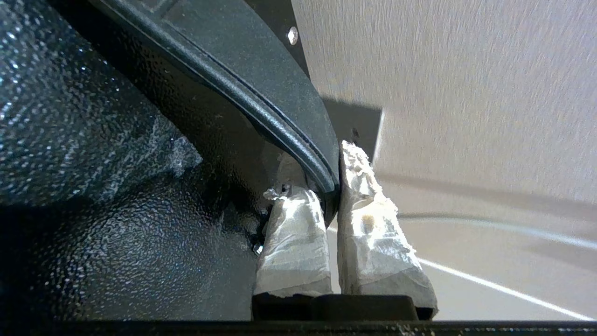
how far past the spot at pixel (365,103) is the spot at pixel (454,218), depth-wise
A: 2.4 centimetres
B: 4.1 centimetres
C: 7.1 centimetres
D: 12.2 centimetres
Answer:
D
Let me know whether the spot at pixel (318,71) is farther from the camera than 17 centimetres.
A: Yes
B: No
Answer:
A
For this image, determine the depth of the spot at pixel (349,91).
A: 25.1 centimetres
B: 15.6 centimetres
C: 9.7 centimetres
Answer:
A
